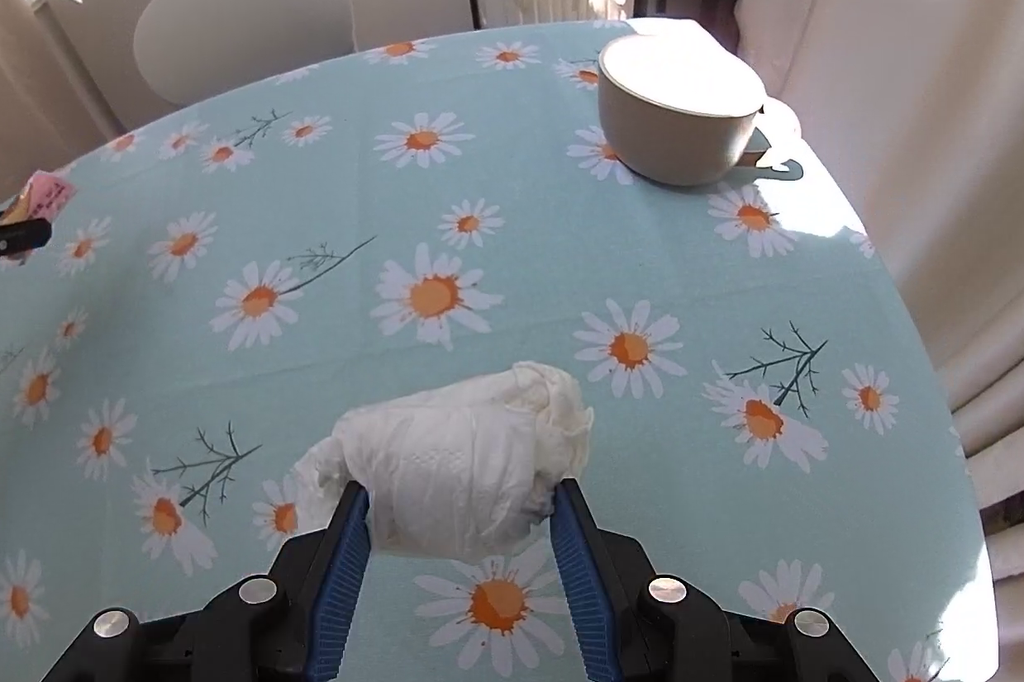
the crumpled white tissue near column 464, row 454, width
Measure in centimetres. A rough figure will do.
4 cm.

At what distance from the camera does the beige mug near column 678, row 119 appear (centimetres)? A rough figure will do.
22 cm.

